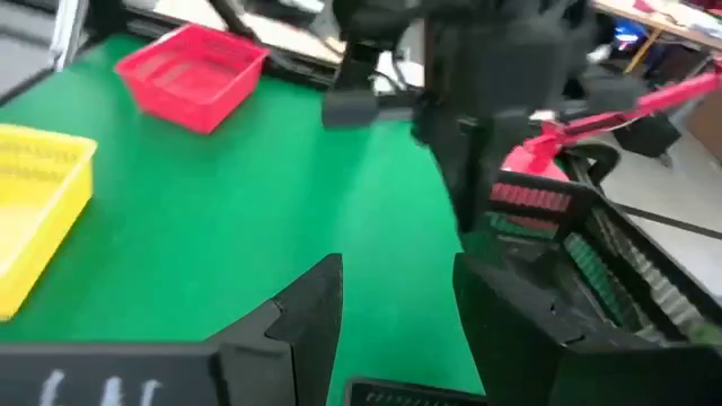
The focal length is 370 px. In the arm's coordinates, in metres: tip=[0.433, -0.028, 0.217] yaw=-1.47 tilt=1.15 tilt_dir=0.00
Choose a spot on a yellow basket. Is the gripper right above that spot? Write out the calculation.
Yellow basket: at (46, 158)
Spot straight below the gripper: below the image
Error right in the image ≈ -0.262 m
Error up in the image ≈ 0.191 m
Image right, in the arm's axes = (cos(yaw), sin(yaw)) = (cos(-1.47), sin(-1.47)) = (0.101, -0.995)
Image up, in the arm's axes = (-sin(yaw), cos(yaw)) = (0.995, 0.101)
Move = error right × image right + error up × image up = -0.262 × (0.101, -0.995) + 0.191 × (0.995, 0.101) = (0.164, 0.280) m
Goal = tip + move = (0.433, -0.028) + (0.164, 0.280) = (0.597, 0.252) m
Distance to move = √(0.164² + 0.280²) = 0.324 m
Lined up (within 0.02 m)? 0.324 ≥ 0.02, so no
